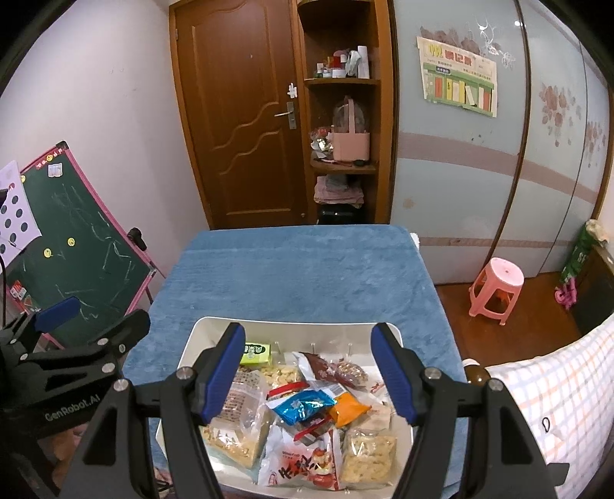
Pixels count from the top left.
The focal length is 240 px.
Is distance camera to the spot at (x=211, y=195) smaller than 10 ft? yes
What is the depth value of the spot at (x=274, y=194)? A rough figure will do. about 6 ft
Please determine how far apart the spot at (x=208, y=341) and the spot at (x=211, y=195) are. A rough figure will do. about 5 ft
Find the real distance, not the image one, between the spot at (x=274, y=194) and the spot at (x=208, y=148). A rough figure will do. about 2 ft
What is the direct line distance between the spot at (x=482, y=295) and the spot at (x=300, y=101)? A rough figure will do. about 5 ft
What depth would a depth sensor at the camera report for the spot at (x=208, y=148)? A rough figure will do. about 5 ft
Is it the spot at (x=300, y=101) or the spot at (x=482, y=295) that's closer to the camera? the spot at (x=482, y=295)
